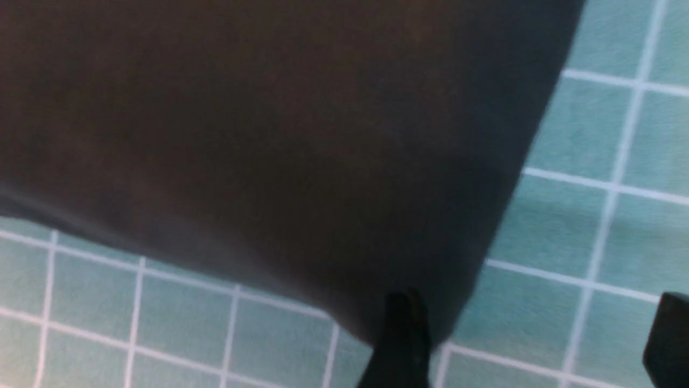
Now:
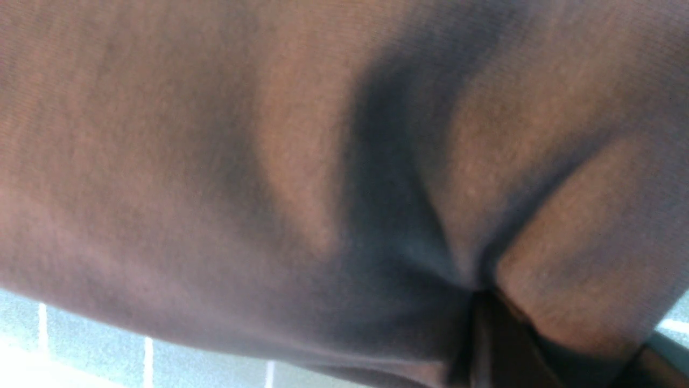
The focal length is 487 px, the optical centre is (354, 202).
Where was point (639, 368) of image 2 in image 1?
on the gripper
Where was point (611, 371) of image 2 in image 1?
on the gripper
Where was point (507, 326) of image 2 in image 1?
on the gripper
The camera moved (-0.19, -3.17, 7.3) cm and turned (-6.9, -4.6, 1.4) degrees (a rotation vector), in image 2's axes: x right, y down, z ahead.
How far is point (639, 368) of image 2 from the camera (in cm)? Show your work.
Match in image 1: it moves with the camera, so can't triangulate
Depth by eye: about 8.2 cm
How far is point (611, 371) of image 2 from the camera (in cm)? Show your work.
Match in image 1: it moves with the camera, so can't triangulate
Depth by eye: about 8.4 cm
